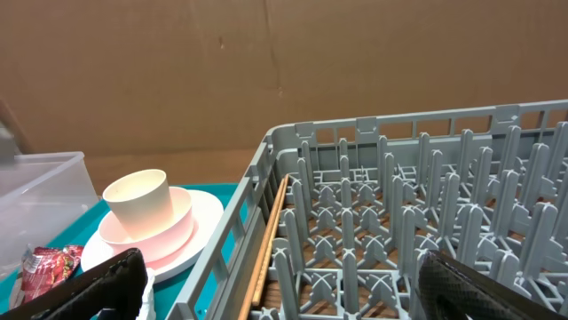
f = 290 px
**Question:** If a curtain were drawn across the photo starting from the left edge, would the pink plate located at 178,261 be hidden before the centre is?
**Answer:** yes

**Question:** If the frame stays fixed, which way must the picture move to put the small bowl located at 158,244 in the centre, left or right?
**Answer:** right

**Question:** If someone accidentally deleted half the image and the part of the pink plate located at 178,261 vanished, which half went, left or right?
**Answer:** left

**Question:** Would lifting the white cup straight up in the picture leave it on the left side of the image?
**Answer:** yes

